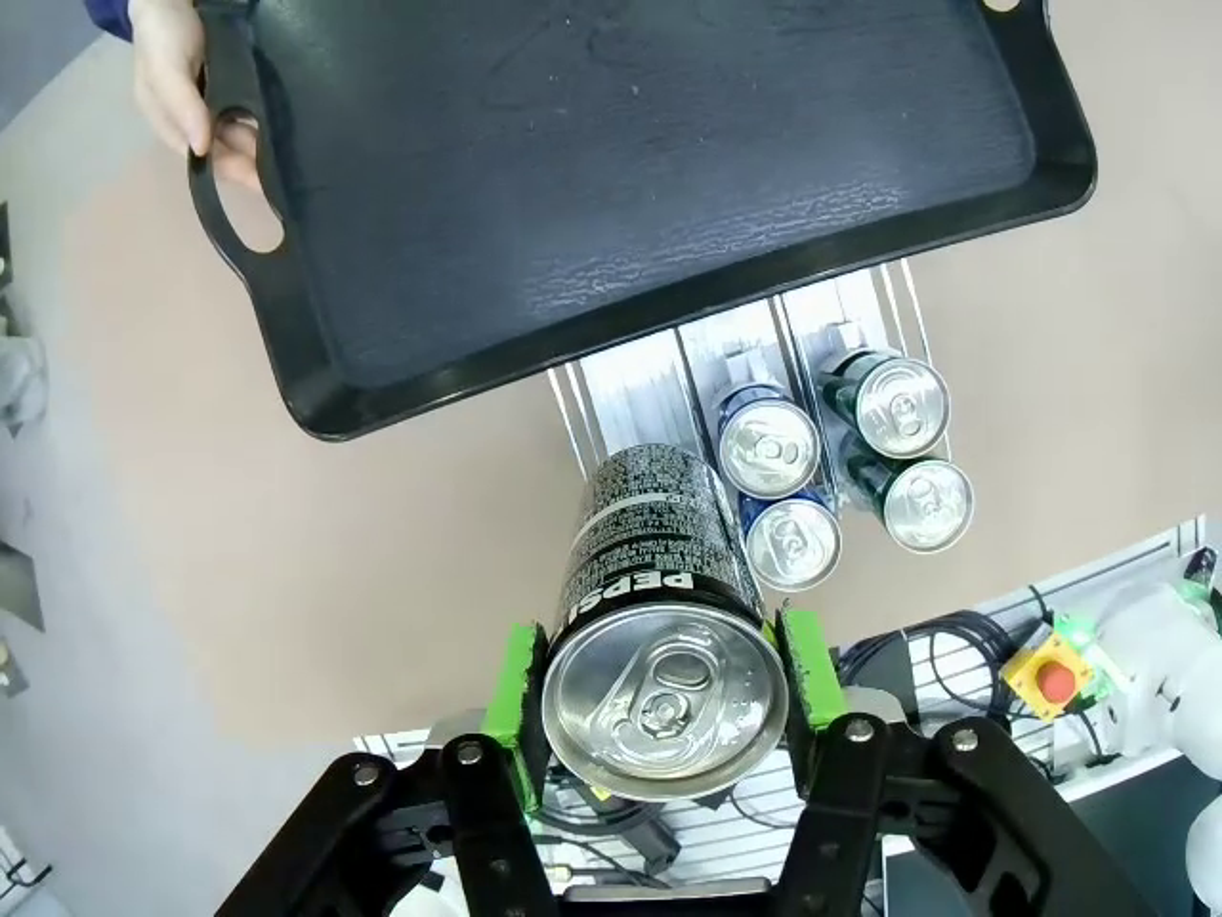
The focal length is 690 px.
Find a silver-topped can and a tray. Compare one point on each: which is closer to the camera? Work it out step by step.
Silver-topped can: pixel (766, 434), depth ≈ 34.6 cm
Tray: pixel (516, 186), depth ≈ 30.1 cm
Depths: 30.1 < 34.6
Answer: tray
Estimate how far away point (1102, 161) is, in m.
0.40
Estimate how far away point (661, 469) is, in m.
0.21
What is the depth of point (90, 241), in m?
0.53
